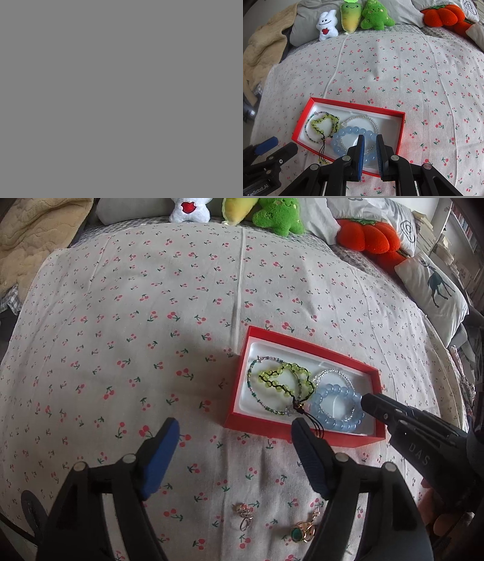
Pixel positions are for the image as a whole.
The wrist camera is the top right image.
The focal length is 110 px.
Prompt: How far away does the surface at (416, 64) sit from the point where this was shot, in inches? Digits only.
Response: 10.3

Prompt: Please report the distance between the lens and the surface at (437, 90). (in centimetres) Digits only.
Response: 20.8

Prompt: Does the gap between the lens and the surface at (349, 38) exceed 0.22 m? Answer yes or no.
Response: Yes

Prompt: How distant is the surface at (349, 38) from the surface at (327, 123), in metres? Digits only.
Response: 0.333

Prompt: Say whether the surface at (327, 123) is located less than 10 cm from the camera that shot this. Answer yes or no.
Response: No

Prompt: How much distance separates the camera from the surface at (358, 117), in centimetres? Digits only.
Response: 17.0

